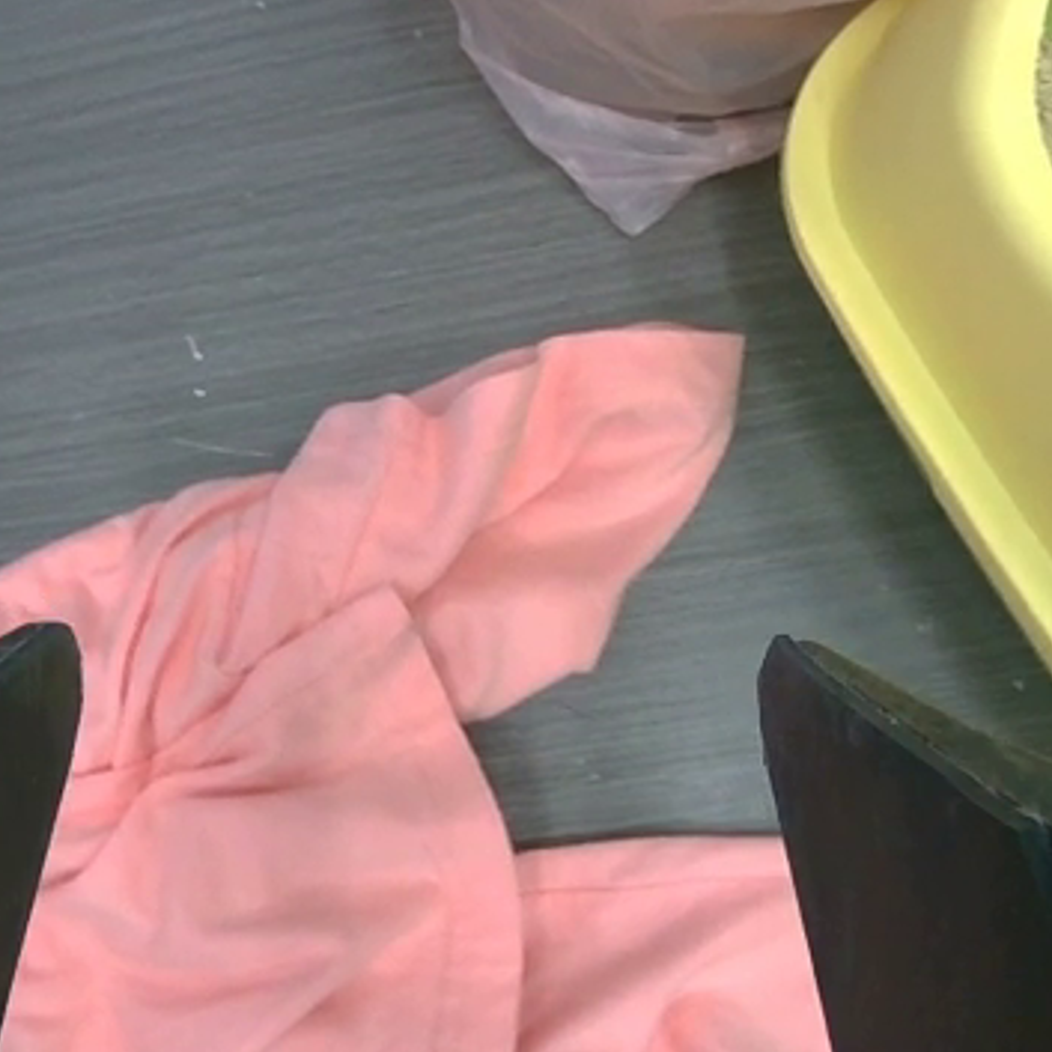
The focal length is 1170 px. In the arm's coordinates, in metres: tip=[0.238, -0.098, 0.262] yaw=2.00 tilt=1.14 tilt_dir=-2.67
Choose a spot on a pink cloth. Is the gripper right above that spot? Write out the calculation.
Pink cloth: pixel (302, 1005)
Where the gripper would land: (496, 762)
Error right in the image: about -0.054 m
Error up in the image: about -0.071 m
Image right, in the arm's axes = (cos(yaw), sin(yaw)) = (cos(2.00), sin(2.00)) = (-0.416, 0.909)
Image up, in the arm's axes = (-sin(yaw), cos(yaw)) = (-0.909, -0.416)
Move = error right * image right + error up * image up = -0.054 * (-0.416, 0.909) + (-0.071) * (-0.909, -0.416) = (0.087, -0.020) m
Target = tip + move = (0.238, -0.098) + (0.087, -0.020) = (0.325, -0.118) m
Length of the move = sqrt(0.087^2 + (-0.020)^2) = 0.089 m
Lined up (within 0.02 m)? 0.089 >= 0.02, so no
